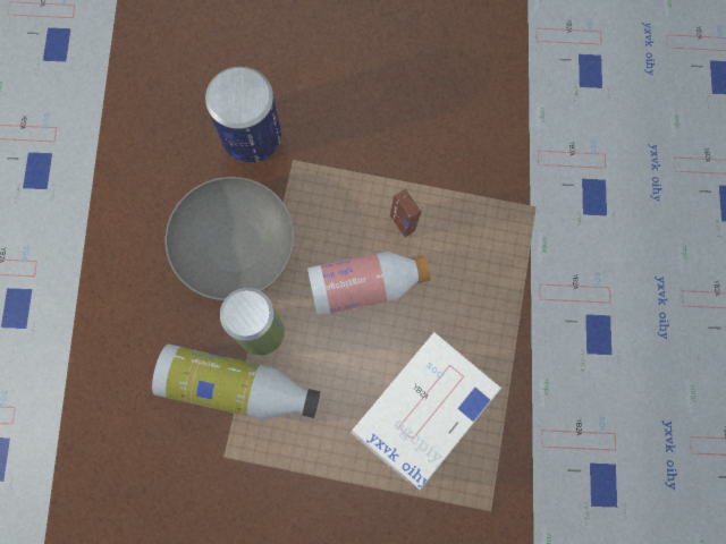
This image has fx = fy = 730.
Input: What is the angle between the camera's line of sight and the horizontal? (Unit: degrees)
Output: 77
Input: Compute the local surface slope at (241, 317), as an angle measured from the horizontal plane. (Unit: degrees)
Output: 0
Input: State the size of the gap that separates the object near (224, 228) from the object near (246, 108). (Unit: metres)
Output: 0.033
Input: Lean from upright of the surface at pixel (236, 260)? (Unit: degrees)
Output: 90
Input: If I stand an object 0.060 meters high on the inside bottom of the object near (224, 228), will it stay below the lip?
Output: No.
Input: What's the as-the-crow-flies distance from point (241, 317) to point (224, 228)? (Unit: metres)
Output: 0.190
